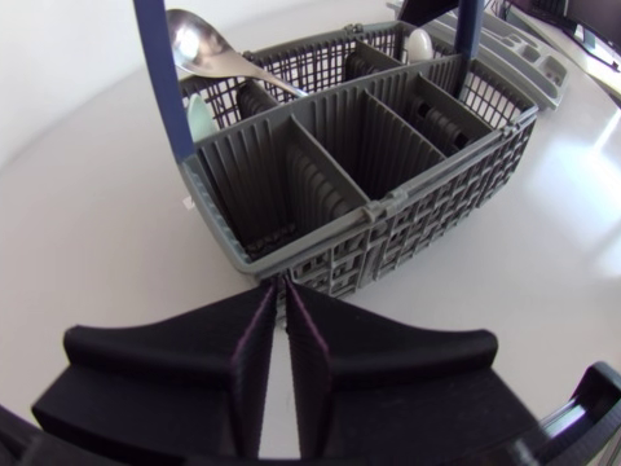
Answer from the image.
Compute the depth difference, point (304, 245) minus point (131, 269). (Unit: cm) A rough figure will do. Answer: -12
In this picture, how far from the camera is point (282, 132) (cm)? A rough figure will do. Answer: 15
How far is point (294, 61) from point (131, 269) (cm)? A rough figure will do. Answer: 22
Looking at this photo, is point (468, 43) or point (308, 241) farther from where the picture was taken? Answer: point (468, 43)
